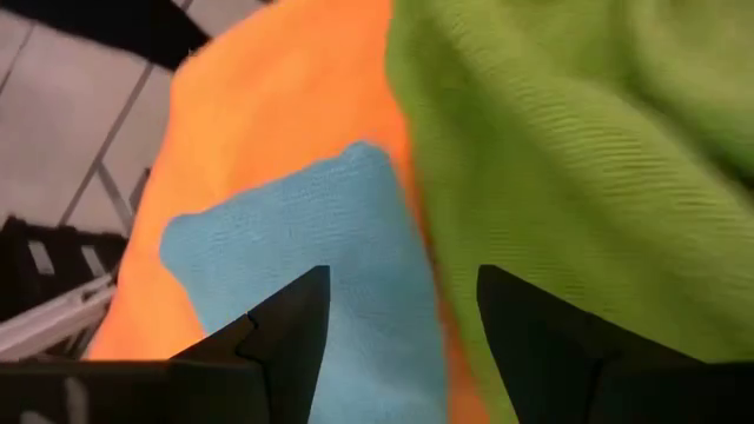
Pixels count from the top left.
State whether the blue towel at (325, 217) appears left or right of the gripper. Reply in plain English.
From what I can see, left.
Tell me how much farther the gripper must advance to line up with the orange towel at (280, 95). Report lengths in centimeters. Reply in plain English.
12.2 cm from the fingertips.
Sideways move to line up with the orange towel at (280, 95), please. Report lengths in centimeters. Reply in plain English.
From here, 6.2 cm to the left.
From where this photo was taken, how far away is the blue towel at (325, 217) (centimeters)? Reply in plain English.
13.5 cm, roughly.
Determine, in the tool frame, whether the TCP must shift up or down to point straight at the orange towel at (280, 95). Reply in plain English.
Move the gripper up.
